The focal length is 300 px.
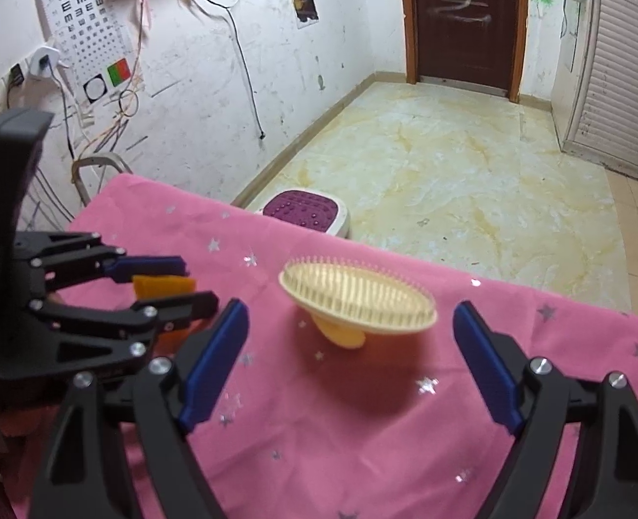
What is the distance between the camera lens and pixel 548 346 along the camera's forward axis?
0.12 m

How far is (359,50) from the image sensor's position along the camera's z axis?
1.80 metres

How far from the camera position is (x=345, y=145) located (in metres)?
1.59

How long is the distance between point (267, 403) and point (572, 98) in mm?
1877

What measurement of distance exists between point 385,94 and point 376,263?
2.16 m

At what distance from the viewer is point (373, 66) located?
6.700ft

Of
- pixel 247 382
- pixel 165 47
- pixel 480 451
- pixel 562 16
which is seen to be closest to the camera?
pixel 480 451

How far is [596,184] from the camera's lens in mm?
1048

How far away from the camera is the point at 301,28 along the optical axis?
4.088 feet

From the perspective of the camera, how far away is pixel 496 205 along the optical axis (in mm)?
1122

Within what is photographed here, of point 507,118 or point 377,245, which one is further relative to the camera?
point 507,118

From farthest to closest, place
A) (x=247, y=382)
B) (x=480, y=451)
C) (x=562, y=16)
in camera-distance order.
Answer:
(x=562, y=16), (x=247, y=382), (x=480, y=451)

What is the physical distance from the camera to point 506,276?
0.93 m

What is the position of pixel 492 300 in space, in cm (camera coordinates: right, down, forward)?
(9.3, 2.4, 14.4)

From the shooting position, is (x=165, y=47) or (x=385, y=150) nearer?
(x=165, y=47)

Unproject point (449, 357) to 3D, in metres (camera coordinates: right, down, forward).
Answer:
(0.062, 0.050, 0.133)

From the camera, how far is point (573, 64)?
35.99 inches

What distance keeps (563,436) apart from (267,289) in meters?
0.18

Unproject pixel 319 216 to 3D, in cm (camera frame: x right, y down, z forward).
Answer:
(0.1, -15.9, 110.6)

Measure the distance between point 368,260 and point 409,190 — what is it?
1203 millimetres

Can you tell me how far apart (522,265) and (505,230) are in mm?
176

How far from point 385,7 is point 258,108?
4.561 feet

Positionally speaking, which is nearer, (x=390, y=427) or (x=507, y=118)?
(x=390, y=427)
